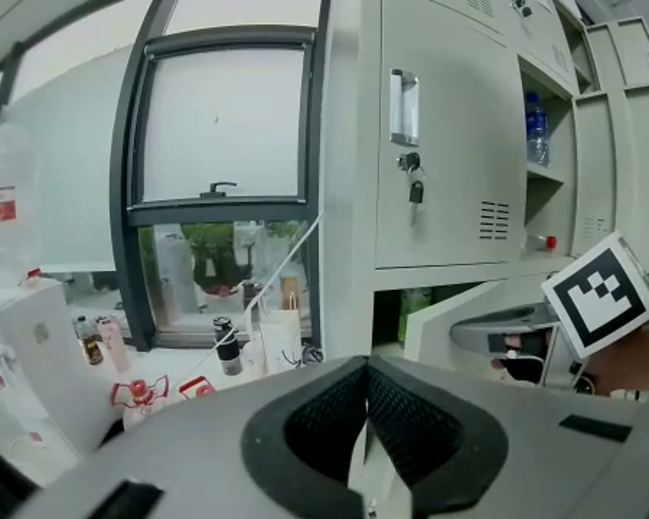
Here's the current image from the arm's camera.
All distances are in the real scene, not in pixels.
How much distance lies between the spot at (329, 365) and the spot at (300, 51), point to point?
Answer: 123.9 cm
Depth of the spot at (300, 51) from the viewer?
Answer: 78.9 cm
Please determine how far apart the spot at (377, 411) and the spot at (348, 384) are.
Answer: 2.3 cm
